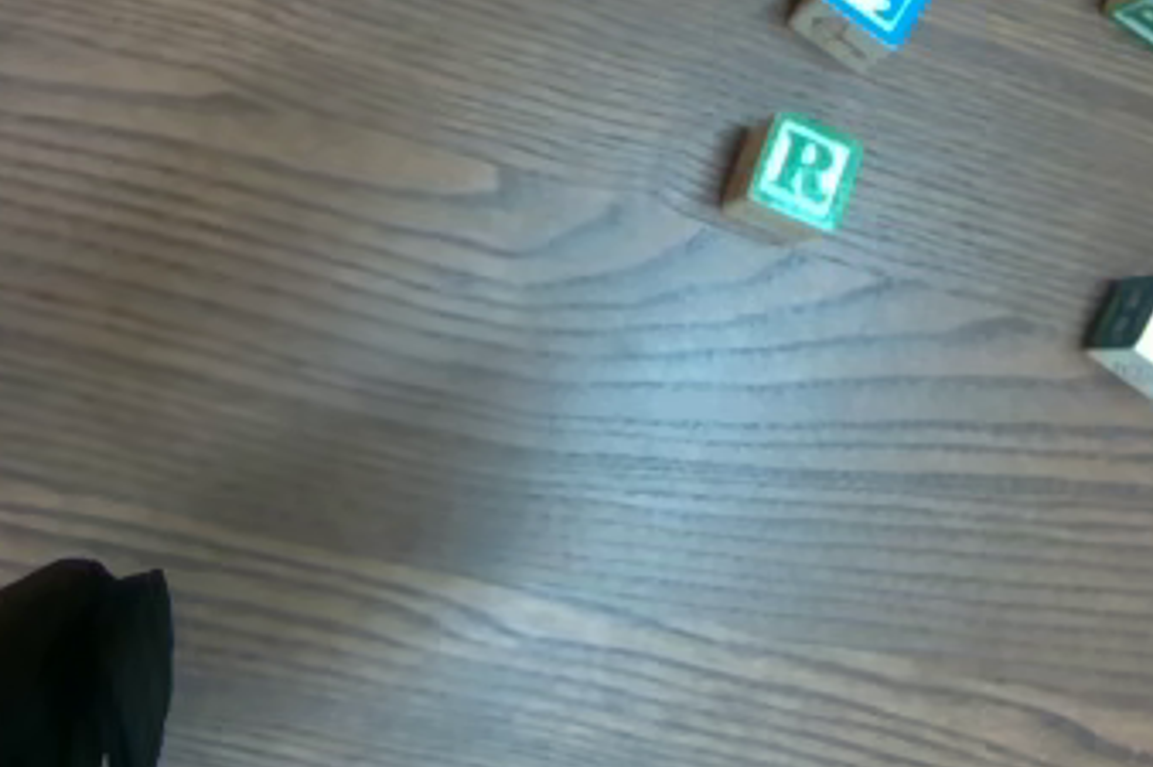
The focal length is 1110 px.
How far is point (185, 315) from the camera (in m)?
0.321
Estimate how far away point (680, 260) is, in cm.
35.5
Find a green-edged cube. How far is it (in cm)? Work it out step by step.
Location: (799, 161)
Edge pixels: (774, 235), (812, 122)
Size in pixels = √((812 − 774)² + (235 − 122)²) = 119 px
Real size ≈ 3.6 cm
Distance from the camera = focal length × real size ÷ size in pixels = 1110 × 3.6 ÷ 119 = 33.6 cm
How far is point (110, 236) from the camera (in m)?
0.319
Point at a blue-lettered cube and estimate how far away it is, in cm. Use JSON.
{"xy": [857, 11], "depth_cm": 34.3}
